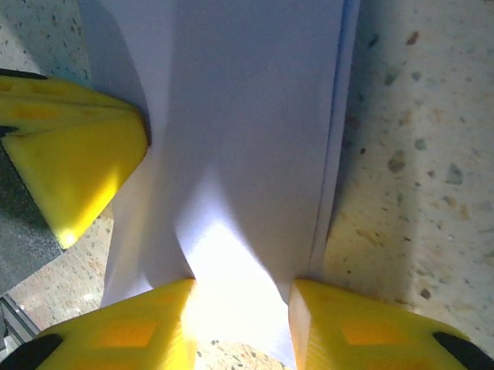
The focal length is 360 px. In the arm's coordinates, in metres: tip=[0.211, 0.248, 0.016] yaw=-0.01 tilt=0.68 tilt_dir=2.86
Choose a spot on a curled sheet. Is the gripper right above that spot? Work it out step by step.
Curled sheet: at (226, 40)
Where the gripper would land: (259, 284)
Gap right in the picture ≈ -0.009 m
Gap up in the picture ≈ 0.064 m
Picture right, in the arm's axes = (cos(yaw), sin(yaw)) = (cos(-0.01), sin(-0.01)) = (1.000, -0.010)
Picture up, in the arm's axes = (-sin(yaw), cos(yaw)) = (0.010, 1.000)
Move = gap right × picture right + gap up × picture up = -0.009 × (1.000, -0.010) + 0.064 × (0.010, 1.000) = (-0.008, 0.064) m
Goal = tip + move = (0.211, 0.248) + (-0.008, 0.064) = (0.203, 0.312) m
Length of the move = √((-0.008)² + 0.064²) = 0.064 m
Lined up (within 0.02 m)? 0.064 ≥ 0.02, so no
